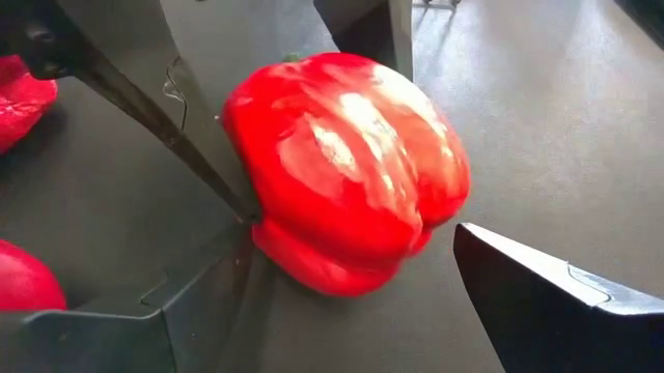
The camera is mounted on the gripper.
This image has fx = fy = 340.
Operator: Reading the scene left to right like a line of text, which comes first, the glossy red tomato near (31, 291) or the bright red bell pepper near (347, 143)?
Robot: the glossy red tomato
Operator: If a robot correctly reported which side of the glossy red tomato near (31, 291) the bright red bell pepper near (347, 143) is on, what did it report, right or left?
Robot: right
